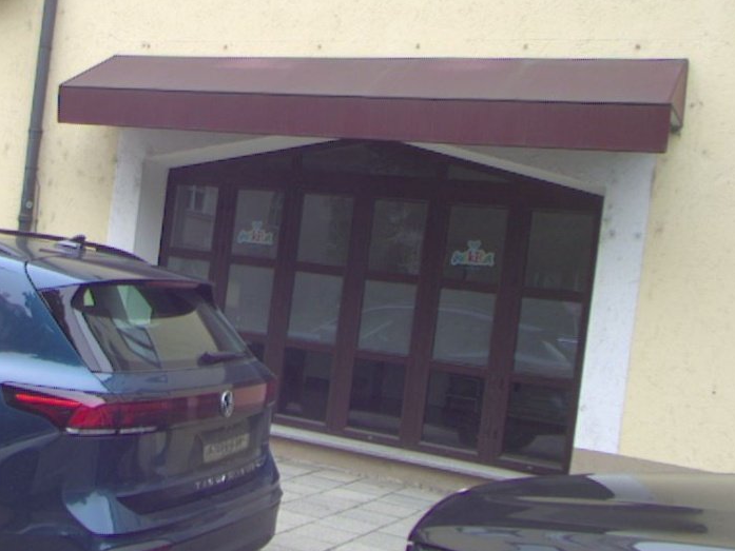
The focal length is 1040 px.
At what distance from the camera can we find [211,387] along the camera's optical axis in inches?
159

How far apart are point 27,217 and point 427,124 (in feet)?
13.4

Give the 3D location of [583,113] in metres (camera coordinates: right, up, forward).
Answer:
(1.39, 1.03, 7.34)

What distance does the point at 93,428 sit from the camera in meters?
3.55

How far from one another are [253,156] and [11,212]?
251 centimetres

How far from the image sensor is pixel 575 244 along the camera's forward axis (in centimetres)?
1312

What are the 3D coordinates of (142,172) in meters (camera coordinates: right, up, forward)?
(-2.06, 0.91, 9.36)

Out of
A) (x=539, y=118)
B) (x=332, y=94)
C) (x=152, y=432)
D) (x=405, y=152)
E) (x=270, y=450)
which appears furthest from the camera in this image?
(x=405, y=152)

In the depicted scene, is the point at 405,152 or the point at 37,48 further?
the point at 37,48

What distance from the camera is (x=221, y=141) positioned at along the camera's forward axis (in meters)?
9.08

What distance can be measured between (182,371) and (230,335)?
22.8 inches

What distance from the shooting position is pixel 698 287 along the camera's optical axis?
785cm

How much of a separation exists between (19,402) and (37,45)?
7.11 m

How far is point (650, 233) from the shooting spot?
7979 millimetres

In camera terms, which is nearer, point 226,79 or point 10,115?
point 226,79

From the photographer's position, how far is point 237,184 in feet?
31.1

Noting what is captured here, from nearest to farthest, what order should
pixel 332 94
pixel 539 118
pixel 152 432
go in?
pixel 152 432 < pixel 539 118 < pixel 332 94

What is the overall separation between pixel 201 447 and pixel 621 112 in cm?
436

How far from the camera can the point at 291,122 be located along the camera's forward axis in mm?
8038

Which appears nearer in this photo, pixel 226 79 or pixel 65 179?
pixel 226 79

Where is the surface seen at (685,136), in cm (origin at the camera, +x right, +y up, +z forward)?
(218, 94, 793)

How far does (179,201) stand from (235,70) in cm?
167

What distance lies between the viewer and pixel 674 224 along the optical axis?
312 inches
